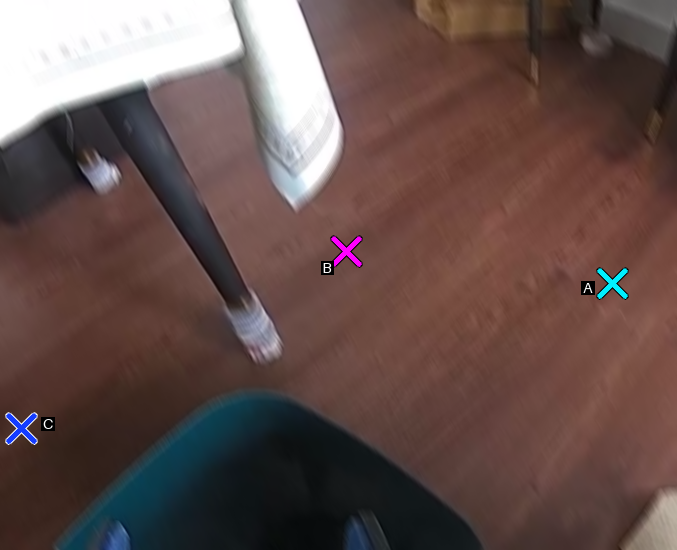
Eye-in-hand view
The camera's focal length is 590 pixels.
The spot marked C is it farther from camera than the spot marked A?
no

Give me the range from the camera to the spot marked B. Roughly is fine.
approx. 90 centimetres

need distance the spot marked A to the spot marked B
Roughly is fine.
approx. 41 centimetres

